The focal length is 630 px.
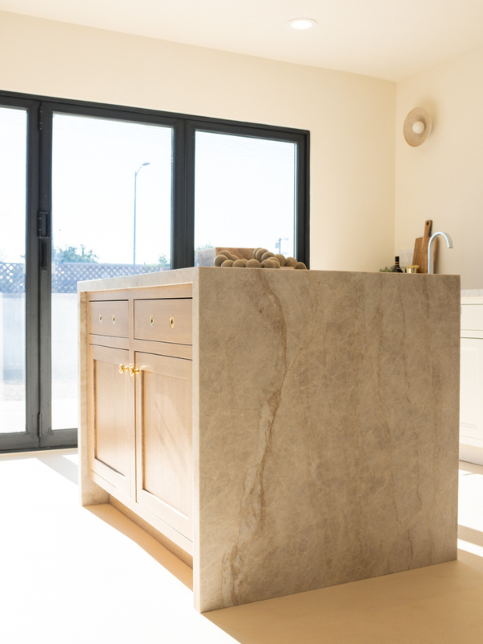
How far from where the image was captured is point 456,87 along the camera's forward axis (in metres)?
3.93

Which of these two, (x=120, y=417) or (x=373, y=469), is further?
(x=120, y=417)

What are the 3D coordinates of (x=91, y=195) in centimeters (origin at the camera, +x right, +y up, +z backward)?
(-86, 73, -362)

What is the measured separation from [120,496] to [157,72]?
8.56 feet

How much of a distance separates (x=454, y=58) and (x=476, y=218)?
1047mm

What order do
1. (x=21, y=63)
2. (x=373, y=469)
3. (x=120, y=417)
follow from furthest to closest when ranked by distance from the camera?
(x=21, y=63) → (x=120, y=417) → (x=373, y=469)

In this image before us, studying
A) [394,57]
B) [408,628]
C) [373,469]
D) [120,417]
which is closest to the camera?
[408,628]

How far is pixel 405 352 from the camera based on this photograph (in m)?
1.78

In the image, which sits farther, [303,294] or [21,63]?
[21,63]

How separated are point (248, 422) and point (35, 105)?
2.63 metres

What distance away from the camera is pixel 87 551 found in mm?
1931

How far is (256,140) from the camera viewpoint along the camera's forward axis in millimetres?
4094

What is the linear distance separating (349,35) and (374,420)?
276 cm

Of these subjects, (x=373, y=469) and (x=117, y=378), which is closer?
(x=373, y=469)

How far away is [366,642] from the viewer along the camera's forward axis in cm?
137

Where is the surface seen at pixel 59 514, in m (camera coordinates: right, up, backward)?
(-0.66, -0.71, -2.31)

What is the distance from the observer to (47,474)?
115 inches

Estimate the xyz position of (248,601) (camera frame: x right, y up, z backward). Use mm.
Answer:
(17, -693, -1562)

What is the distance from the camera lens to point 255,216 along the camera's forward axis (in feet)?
13.3

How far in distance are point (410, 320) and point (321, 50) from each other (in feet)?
8.85

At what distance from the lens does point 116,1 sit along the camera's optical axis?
3.24 meters

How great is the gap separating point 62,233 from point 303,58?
1892 mm

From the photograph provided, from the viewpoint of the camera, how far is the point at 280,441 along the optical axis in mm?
1606
